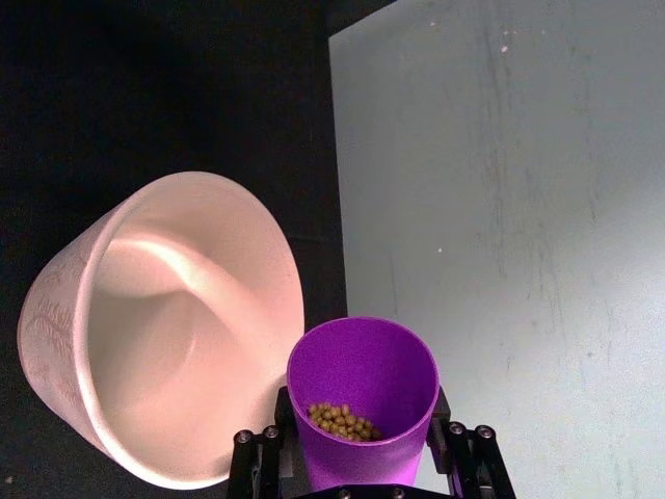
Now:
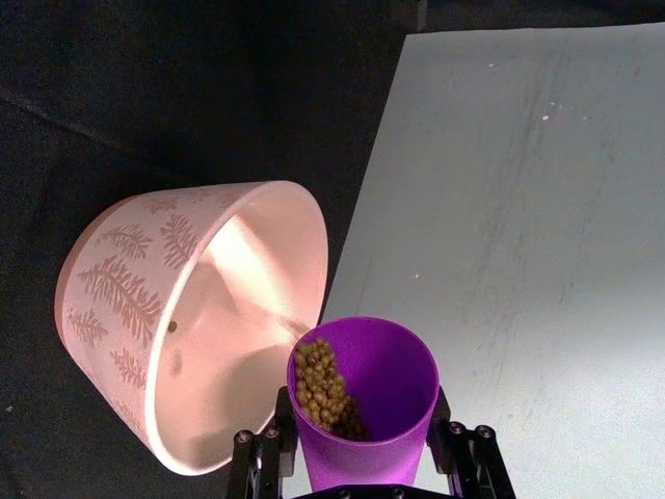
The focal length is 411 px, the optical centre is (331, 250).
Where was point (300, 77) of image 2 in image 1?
[219, 93]
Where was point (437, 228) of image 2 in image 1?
[442, 195]
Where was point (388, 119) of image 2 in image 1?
[356, 114]
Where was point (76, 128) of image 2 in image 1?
out of view
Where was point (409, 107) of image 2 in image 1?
[372, 95]
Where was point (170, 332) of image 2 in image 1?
[160, 365]
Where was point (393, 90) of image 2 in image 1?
[351, 87]
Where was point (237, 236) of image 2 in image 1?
[193, 253]
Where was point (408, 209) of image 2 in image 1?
[407, 189]
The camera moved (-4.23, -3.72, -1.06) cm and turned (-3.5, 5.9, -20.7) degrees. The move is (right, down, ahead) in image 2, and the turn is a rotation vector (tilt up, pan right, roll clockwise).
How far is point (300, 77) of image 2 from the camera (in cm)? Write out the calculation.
In image 1: (219, 93)
Lens distortion: small
Without the rotation = (219, 93) rotated by (3.5, -5.9, 20.7) degrees = (241, 20)
Parallax in x = 241 - 300 = -59 px
Pixels from centre = 241 - 331 = -90 px
Depth = (focal length * move right - pixels from centre * move ahead) / parallax = (411 * (-4.23) - (-90) * (-1.06)) / (-59) = (-1738.53 - 95.4) / (-59) = -1833.93 / (-59) = 31.1 cm
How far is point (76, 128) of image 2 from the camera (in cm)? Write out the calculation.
In image 1: out of view, so can't triangulate
Depth by eye ~ 16.7 cm
